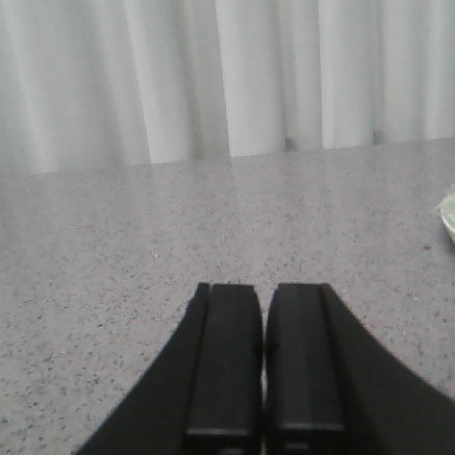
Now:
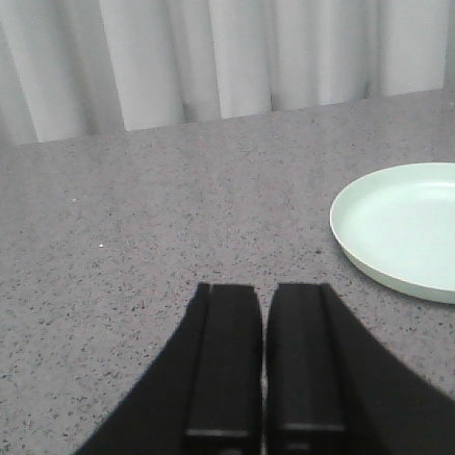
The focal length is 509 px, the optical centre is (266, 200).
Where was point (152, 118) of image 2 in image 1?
[256, 145]
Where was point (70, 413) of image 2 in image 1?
hidden
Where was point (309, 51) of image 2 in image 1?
[416, 84]
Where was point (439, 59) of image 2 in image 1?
out of view
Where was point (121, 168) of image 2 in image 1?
[224, 181]
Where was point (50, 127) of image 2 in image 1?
[162, 150]
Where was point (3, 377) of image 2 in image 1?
[100, 324]
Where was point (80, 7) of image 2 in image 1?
[201, 43]
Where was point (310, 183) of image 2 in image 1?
[416, 195]
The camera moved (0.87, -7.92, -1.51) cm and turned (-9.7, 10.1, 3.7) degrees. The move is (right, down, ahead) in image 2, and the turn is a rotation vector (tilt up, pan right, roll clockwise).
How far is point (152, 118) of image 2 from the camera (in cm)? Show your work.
In image 1: (256, 145)
Lens distortion: small
With the camera's turn undone = (256, 145) rotated by (9.7, -10.1, -3.7) degrees = (156, 57)
Parallax in y = 57 - 118 = -61 px
Pixels from centre = 57 - 200 = -143 px
Depth = (focal length · move down - pixels from centre · move ahead) / parallax = (509 · (-7.92) - (-143) · (-1.51)) / (-61) = (-4031.28 - 215.93) / (-61) = -4247.21 / (-61) = 69.6 cm
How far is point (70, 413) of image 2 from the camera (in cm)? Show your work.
In image 1: hidden, so can't triangulate
Depth ≈ 29.9 cm
